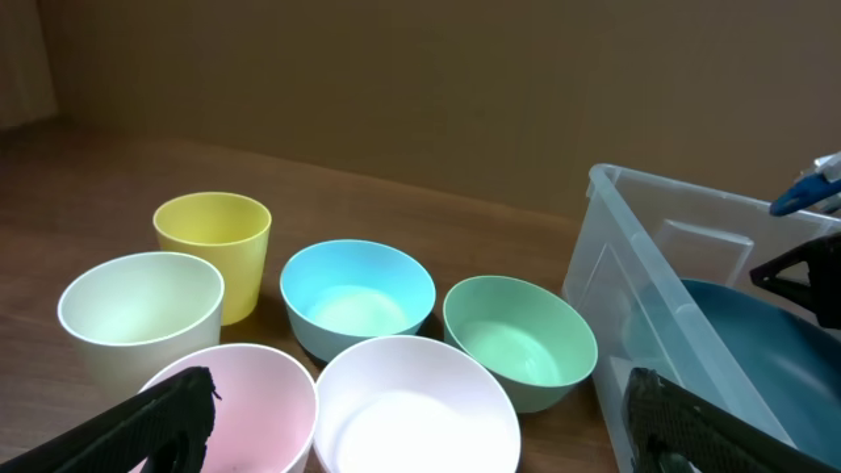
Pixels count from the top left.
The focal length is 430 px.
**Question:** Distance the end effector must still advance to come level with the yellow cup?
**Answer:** 23.4 centimeters

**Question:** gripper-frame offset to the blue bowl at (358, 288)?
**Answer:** left 5.8 centimeters, down 14.0 centimeters, forward 25.7 centimeters

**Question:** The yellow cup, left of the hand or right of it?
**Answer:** left

